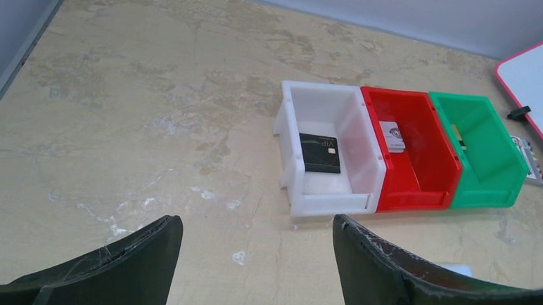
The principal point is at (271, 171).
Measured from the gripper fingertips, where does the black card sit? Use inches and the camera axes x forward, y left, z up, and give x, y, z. 12.6, -3.3, 2.6
